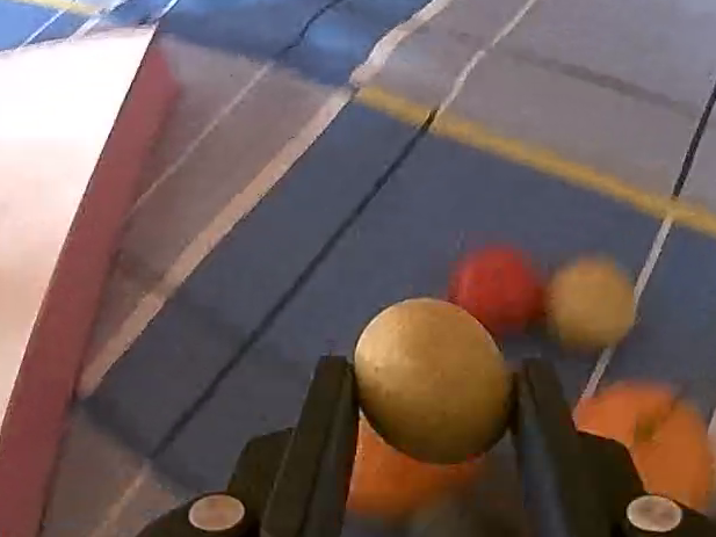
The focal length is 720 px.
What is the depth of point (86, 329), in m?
0.210
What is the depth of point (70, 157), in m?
0.273
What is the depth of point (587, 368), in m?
0.198
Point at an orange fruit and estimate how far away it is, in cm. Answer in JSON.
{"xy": [662, 437], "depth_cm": 14.9}
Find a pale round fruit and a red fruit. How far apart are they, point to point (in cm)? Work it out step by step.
Pale round fruit: pixel (592, 302), depth: about 19.2 cm
Red fruit: pixel (496, 284), depth: about 19.7 cm
Gap across the image: about 2.7 cm
Depth gap = 19.7 - 19.2 = 0.5 cm
Distance = sqrt(gap across the image^2 + depth gap^2) = sqrt(2.7^2 + 0.5^2) = 2.7 cm
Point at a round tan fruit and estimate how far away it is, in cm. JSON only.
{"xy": [434, 381], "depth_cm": 10.5}
